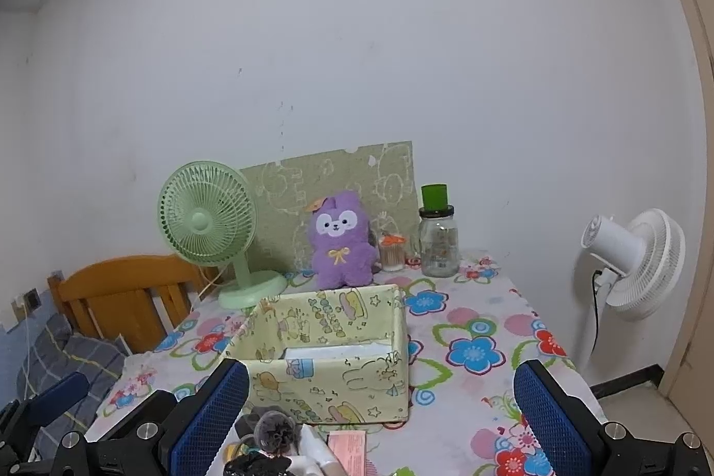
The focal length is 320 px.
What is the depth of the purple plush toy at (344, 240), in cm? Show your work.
Physical size ≈ 12.1 cm
Opposite edges: (313, 247), (368, 235)
Apparent size = √((368 - 313)² + (247 - 235)²) = 56 px
Distance = focal length × physical size / apparent size = 320 × 12.1 / 56 = 69.1 cm
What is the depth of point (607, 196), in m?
0.718
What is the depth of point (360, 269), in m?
0.661
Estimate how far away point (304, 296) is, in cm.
42.8
